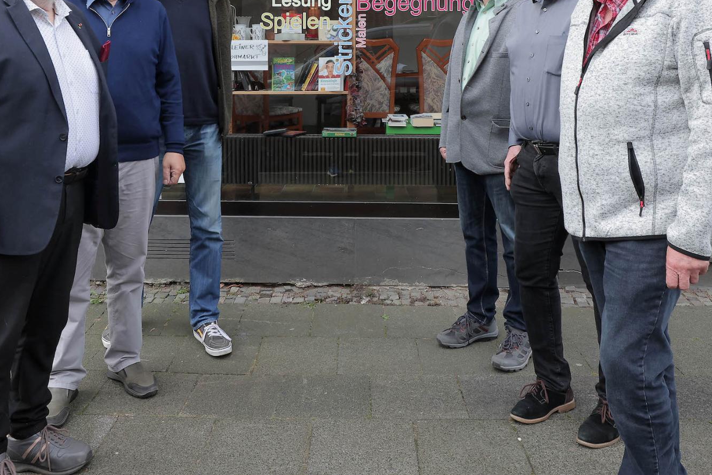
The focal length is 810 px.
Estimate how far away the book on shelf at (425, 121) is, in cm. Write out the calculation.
Opposite edges: (409, 120), (441, 119)
Physical size ≈ 24.6 cm
Size in pixels = √((441 - 409)² + (120 - 119)²) = 32 px
Depth = focal length × physical size / size in pixels = 810 × 24.6 / 32 = 622.7 cm
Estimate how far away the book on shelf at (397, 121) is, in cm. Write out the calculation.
Opposite edges: (383, 120), (408, 121)
Physical size ≈ 19.0 cm
Size in pixels = √((408 - 383)² + (121 - 120)²) = 25 px
Depth = focal length × physical size / size in pixels = 810 × 19.0 / 25 = 615.6 cm
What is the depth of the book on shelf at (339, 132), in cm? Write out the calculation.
Opposite edges: (321, 132), (357, 132)
Physical size ≈ 27.5 cm
Size in pixels = 357 - 321 = 36 px
Depth = focal length × physical size / size in pixels = 810 × 27.5 / 36 = 618.8 cm
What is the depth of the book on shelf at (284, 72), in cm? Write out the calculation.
Opposite edges: (283, 57), (283, 91)
Physical size ≈ 26.3 cm
Size in pixels = 91 - 57 = 34 px
Depth = focal length × physical size / size in pixels = 810 × 26.3 / 34 = 626.6 cm
